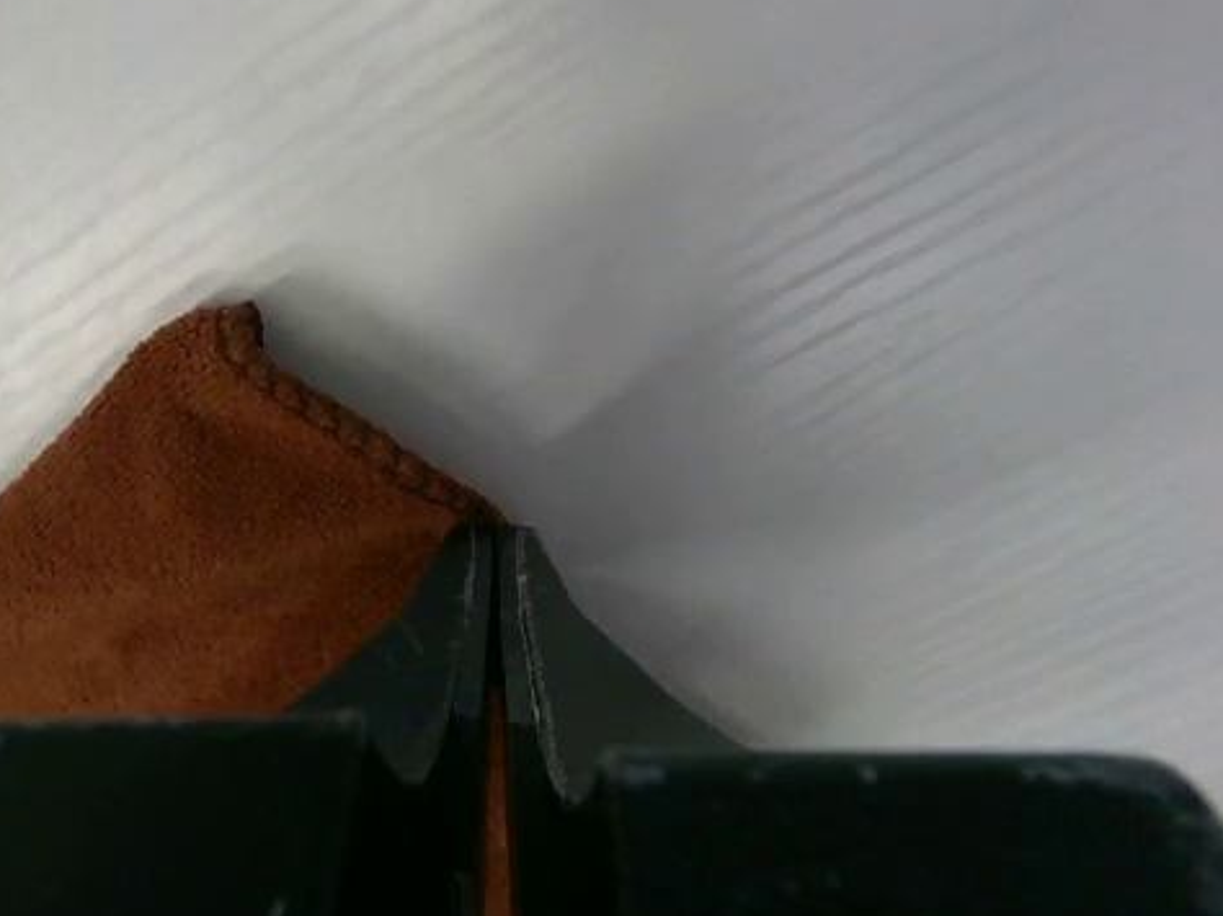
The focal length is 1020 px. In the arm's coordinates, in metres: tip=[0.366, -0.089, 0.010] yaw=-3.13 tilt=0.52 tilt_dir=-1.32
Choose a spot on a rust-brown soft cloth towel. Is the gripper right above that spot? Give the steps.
Rust-brown soft cloth towel: at (218, 530)
Spot straight below the gripper: (498, 545)
Gap right in the picture ≈ -0.040 m
Gap up in the picture ≈ 0.004 m
Picture right, in the arm's axes = (cos(yaw), sin(yaw)) = (cos(-3.13), sin(-3.13)) = (-1.000, -0.012)
Picture up, in the arm's axes = (-sin(yaw), cos(yaw)) = (0.012, -1.000)
Move = gap right * picture right + gap up * picture up = -0.040 * (-1.000, -0.012) + 0.004 * (0.012, -1.000) = (0.040, -0.004) m
Goal = tip + move = (0.366, -0.089) + (0.040, -0.004) = (0.406, -0.093) m
Length of the move = sqrt(0.040^2 + (-0.004)^2) = 0.040 m
Lined up (within 0.02 m)? 0.040 >= 0.02, so no
